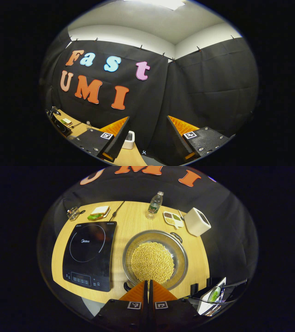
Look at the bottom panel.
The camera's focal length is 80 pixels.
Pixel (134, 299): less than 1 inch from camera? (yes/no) No
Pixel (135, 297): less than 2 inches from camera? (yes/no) No
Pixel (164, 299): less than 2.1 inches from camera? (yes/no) No
